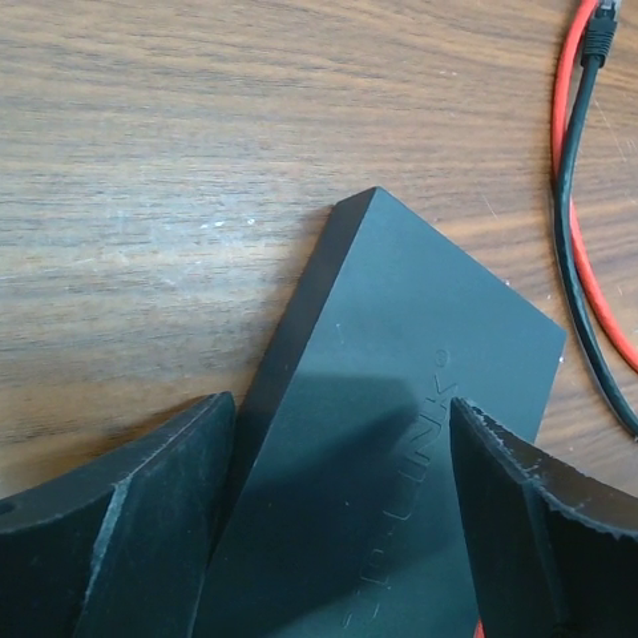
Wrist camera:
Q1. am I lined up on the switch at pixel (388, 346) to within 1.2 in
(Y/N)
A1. Y

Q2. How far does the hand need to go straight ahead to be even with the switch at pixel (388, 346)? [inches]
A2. Roughly 0.6 in

